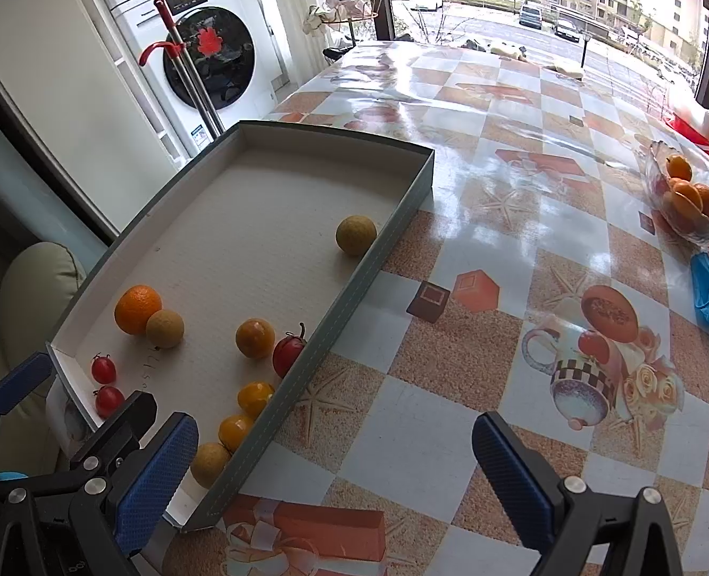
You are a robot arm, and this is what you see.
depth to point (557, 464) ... 5 inches
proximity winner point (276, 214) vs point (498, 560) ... Point (498, 560)
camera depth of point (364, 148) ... 10 inches
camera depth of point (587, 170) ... 10 inches
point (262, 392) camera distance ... 6 inches
